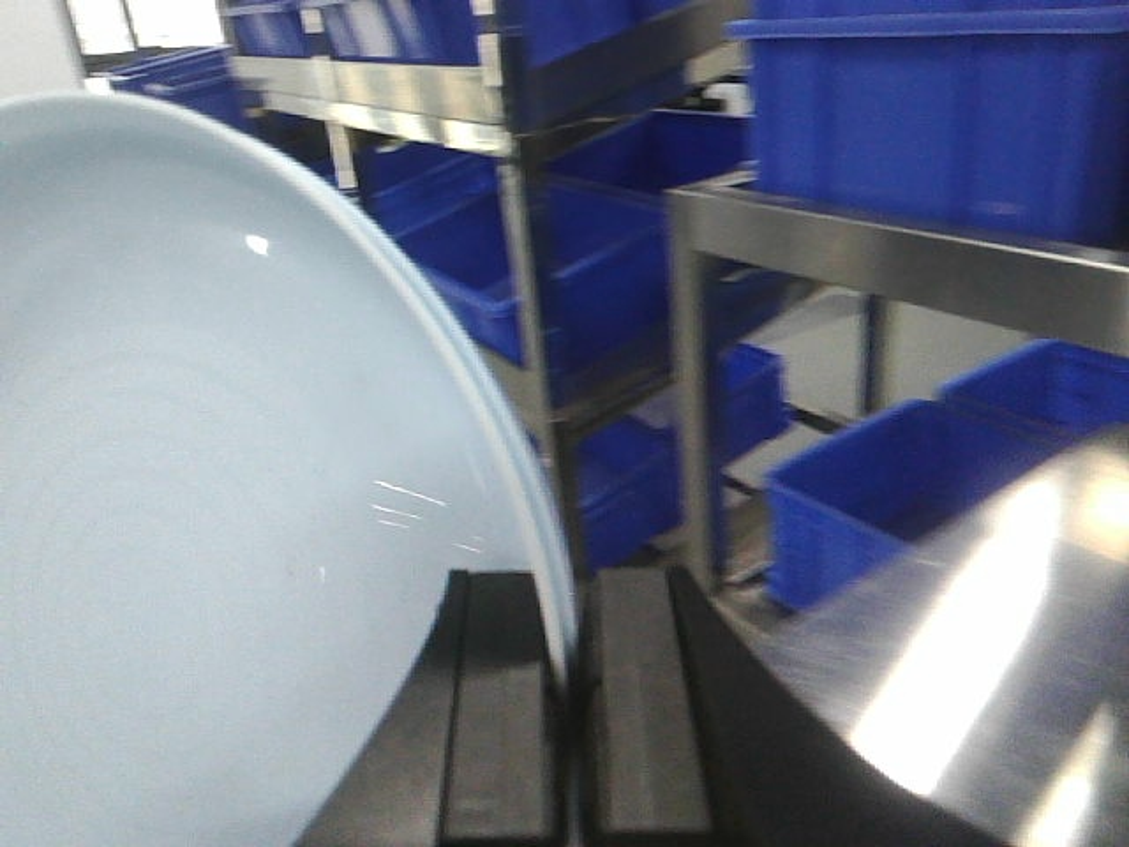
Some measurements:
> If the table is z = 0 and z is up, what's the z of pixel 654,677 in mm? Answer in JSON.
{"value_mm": 190}
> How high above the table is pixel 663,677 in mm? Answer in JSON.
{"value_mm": 190}
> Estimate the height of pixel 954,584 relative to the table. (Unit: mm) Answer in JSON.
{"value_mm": 0}
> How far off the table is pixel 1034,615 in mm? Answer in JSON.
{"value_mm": 0}
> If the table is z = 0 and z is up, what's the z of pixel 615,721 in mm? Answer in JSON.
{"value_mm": 191}
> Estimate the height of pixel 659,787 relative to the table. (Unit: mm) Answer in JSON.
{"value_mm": 191}
